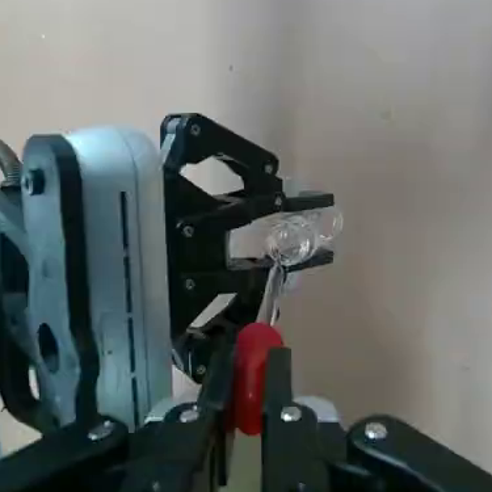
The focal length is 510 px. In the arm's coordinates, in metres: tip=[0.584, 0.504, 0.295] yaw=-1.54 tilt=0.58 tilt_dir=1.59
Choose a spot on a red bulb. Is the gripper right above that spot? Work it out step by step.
Red bulb: pixel (251, 365)
Going straight down, the gripper lands at: (476, 229)
Gap right in the image ≈ 0.007 m, after correcting for the viewing angle (in raw pixels, the point is left of the landing spot)
Gap up in the image ≈ 0.008 m, after correcting for the viewing angle (in raw pixels, the point is below the landing spot)
Image right, in the arm's axes = (cos(yaw), sin(yaw)) = (cos(-1.54), sin(-1.54)) = (0.031, -1.000)
Image up, in the arm's axes = (-sin(yaw), cos(yaw)) = (1.000, 0.031)
Move = gap right × image right + gap up × image up = 0.007 × (0.031, -1.000) + 0.008 × (1.000, 0.031) = (0.008, -0.007) m
Goal = tip + move = (0.584, 0.504) + (0.008, -0.007) = (0.592, 0.497) m
Distance to move = √(0.008² + (-0.007)²) = 0.011 m
Lined up (within 0.02 m)? 0.011 < 0.02, so yes
